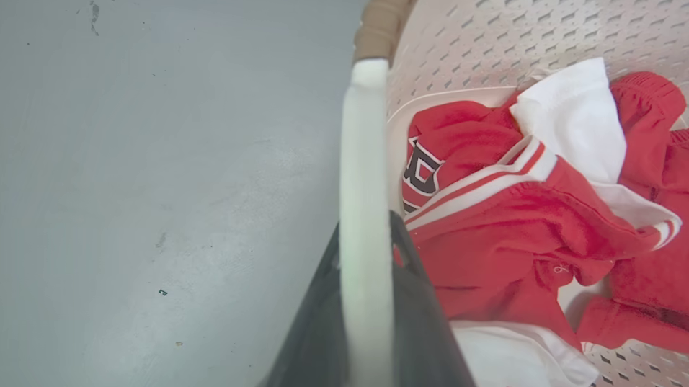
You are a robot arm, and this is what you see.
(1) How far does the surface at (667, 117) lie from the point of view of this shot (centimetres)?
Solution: 21.4 centimetres
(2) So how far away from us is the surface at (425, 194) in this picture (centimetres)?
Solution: 23.4 centimetres
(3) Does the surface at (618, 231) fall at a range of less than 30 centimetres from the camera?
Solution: yep
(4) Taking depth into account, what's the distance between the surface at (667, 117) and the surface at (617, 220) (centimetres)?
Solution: 9.7 centimetres
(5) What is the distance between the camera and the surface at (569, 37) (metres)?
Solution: 0.201 metres
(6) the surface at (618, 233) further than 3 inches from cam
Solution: yep
